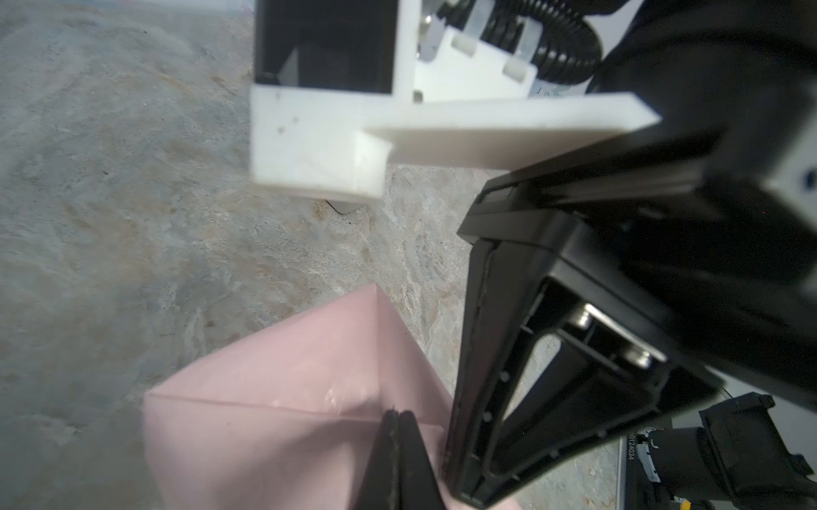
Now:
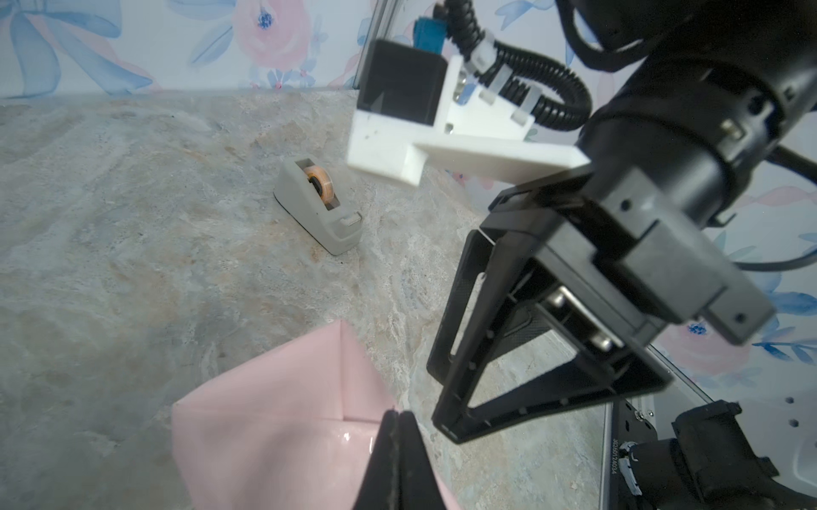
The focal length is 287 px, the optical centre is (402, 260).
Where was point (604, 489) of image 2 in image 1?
[621, 475]
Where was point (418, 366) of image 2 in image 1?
[435, 342]
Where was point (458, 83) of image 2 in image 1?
moved
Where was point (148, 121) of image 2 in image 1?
[114, 35]
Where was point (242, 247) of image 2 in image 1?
[233, 197]
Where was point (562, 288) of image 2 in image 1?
moved
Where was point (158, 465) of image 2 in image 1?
[131, 455]
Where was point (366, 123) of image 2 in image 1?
moved
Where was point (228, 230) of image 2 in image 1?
[216, 175]
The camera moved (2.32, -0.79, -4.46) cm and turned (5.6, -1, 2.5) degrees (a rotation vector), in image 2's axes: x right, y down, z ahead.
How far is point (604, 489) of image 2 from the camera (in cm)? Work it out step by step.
Same point in image 1: (621, 475)
Lens distortion: small, but non-square pixels can throw off triangulation
Depth: about 34.2 cm
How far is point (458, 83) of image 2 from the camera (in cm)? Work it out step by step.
Same point in image 1: it moved, so can't triangulate
Depth: about 11.5 cm
